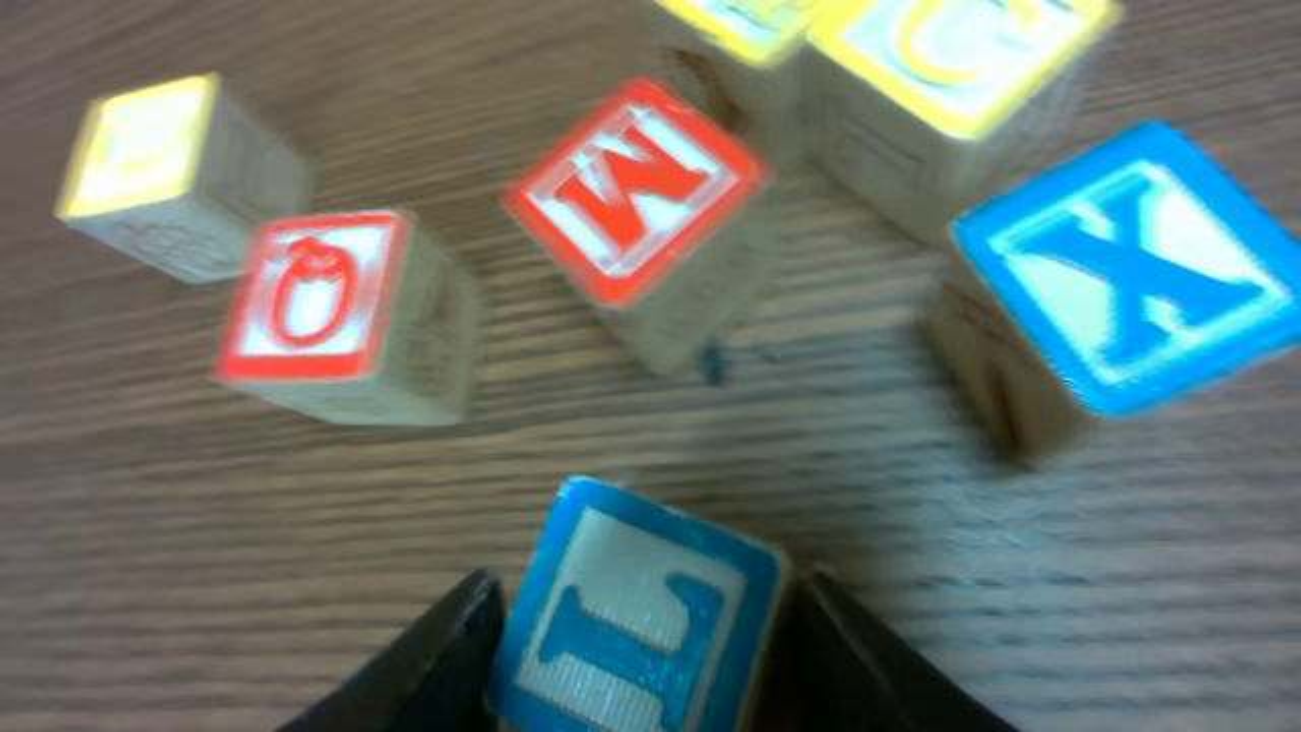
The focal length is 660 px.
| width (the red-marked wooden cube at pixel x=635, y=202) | 4.1 cm |
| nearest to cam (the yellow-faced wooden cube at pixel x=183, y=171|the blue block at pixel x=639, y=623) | the blue block |
